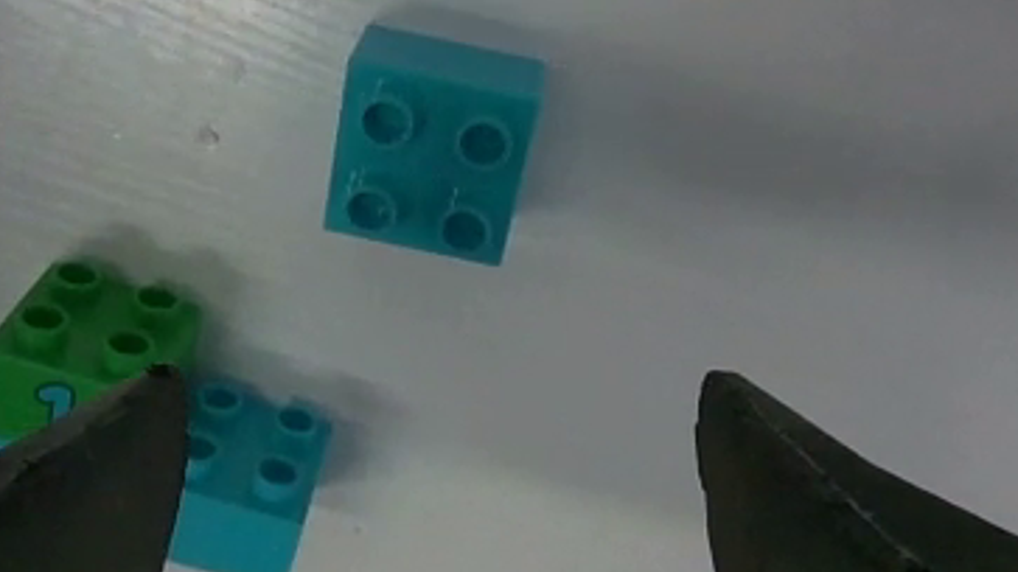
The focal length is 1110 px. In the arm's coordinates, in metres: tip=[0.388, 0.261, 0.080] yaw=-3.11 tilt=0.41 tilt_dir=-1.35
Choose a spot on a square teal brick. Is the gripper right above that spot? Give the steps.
Square teal brick: pixel (438, 113)
Where the gripper would land: (468, 255)
Error right in the picture: about -0.004 m
Error up in the picture: about 0.025 m
Picture right, in the arm's axes = (cos(yaw), sin(yaw)) = (cos(-3.11), sin(-3.11)) = (-1.000, -0.032)
Picture up, in the arm's axes = (-sin(yaw), cos(yaw)) = (0.032, -1.000)
Move = error right * picture right + error up * picture up = -0.004 * (-1.000, -0.032) + 0.025 * (0.032, -1.000) = (0.005, -0.025) m
Target = tip + move = (0.388, 0.261) + (0.005, -0.025) = (0.393, 0.236) m
Length of the move = sqrt(0.005^2 + (-0.025)^2) = 0.025 m
Lined up (within 0.02 m)? 0.025 >= 0.02, so no
